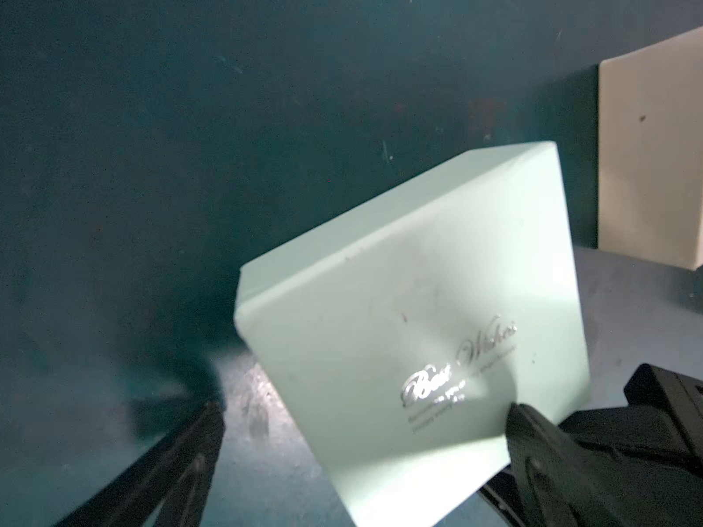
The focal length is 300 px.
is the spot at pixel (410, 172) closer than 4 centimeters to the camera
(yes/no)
No
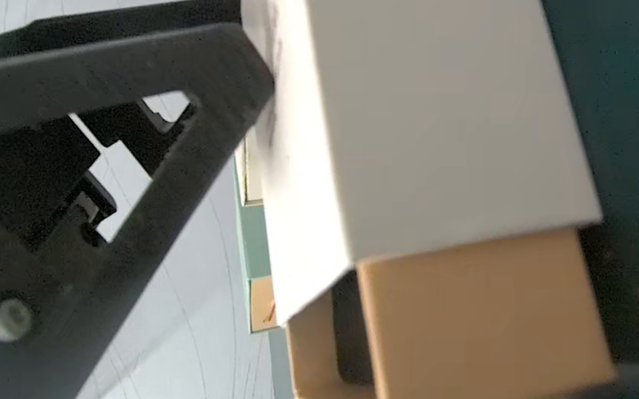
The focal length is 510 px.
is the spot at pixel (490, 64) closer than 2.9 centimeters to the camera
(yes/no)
No
